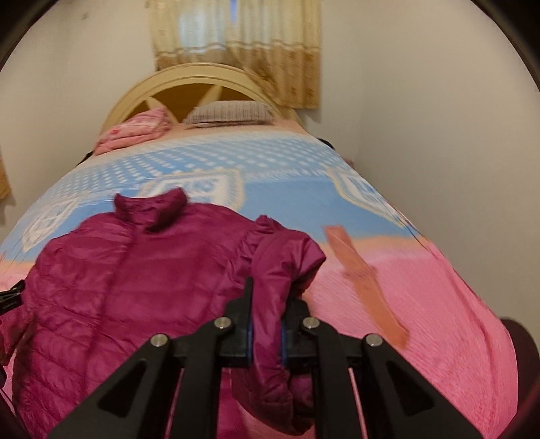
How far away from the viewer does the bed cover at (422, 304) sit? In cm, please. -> 25.0 centimetres
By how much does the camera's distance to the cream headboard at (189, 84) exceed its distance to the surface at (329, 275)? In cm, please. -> 97.7 centimetres
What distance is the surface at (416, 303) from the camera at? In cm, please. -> 25.4 centimetres
